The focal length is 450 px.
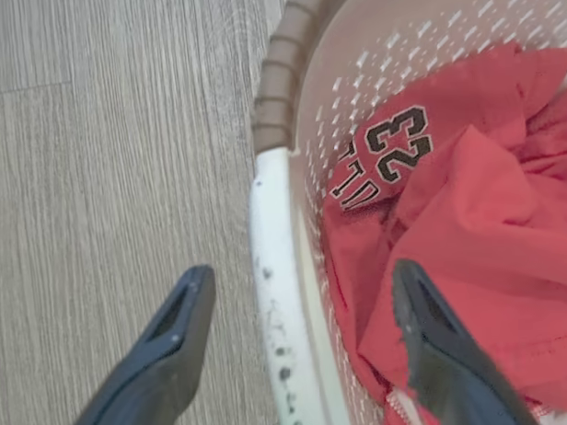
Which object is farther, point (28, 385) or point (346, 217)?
point (28, 385)

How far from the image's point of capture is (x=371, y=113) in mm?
214

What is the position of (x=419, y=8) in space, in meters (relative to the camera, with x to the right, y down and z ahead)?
(0.048, -0.073, 0.156)

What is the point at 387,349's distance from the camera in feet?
0.68

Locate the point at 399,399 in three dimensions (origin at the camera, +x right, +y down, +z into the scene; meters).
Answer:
(0.054, 0.087, 0.204)

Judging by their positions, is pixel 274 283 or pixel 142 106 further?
pixel 142 106

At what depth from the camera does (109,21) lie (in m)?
0.28

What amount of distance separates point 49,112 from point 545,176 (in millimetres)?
280

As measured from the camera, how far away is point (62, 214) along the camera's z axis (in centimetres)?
27.4

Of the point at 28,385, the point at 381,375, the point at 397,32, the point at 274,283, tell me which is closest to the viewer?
the point at 274,283

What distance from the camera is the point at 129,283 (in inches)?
10.53

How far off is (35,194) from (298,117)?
0.701ft

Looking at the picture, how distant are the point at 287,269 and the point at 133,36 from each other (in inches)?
9.24

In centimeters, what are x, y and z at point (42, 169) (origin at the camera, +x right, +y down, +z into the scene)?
(-14.4, -2.6, 27.8)

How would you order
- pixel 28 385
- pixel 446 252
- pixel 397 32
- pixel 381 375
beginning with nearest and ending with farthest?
pixel 397 32
pixel 446 252
pixel 381 375
pixel 28 385

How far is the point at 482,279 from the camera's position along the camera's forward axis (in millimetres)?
190

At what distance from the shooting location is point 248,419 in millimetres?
257

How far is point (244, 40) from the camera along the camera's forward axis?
280mm

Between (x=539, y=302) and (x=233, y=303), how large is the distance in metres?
0.16

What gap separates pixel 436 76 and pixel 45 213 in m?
0.23

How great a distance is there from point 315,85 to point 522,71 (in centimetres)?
11.5

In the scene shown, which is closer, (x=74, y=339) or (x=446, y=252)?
(x=446, y=252)

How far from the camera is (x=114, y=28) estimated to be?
11.21 inches
